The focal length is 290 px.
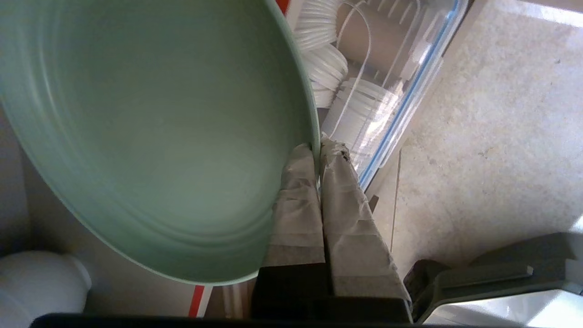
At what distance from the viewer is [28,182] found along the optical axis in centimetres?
33.9

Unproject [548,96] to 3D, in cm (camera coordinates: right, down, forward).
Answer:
(43.8, -11.8, 49.6)

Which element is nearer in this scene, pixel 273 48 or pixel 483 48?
pixel 273 48

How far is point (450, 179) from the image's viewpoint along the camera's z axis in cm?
61.0

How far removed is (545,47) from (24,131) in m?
0.671

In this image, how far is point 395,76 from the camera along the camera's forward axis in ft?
1.059

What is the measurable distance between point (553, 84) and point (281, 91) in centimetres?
56.9

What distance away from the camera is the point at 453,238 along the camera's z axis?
64.6 centimetres

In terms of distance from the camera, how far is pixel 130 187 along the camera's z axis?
195mm

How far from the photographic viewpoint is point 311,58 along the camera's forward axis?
34.2 cm

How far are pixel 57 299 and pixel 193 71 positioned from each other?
0.284 metres

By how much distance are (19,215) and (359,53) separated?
17.28 inches

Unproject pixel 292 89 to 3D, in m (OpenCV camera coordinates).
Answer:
(0.000, -0.037, 0.141)

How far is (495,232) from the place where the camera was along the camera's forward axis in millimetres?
605

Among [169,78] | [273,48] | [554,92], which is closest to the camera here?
[273,48]

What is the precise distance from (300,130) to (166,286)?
0.279 metres

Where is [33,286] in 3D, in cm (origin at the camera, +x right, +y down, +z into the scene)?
(-24.5, 11.4, 27.8)

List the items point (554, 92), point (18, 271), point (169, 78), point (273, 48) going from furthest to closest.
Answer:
point (554, 92), point (18, 271), point (169, 78), point (273, 48)

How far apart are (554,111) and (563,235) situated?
0.713ft

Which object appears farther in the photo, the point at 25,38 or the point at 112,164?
the point at 112,164

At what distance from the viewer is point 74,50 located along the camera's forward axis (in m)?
0.163

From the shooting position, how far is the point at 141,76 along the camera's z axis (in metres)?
0.172

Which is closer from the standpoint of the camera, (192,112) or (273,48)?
(273,48)
